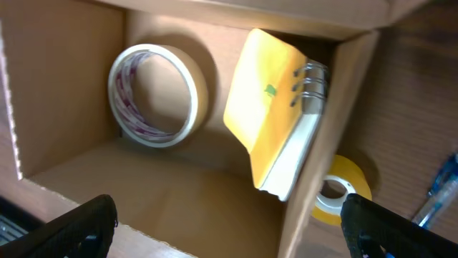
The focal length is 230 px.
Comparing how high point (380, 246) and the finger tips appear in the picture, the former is lower.
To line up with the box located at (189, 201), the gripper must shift left.
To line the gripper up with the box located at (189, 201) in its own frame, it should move 29 millimetres left and 57 millimetres down.
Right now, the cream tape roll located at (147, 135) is 149 millimetres from the gripper tips.
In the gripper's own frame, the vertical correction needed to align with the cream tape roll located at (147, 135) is 27 millimetres down.
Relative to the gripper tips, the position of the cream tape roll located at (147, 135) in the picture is higher.
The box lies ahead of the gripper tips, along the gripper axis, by 70 millimetres.
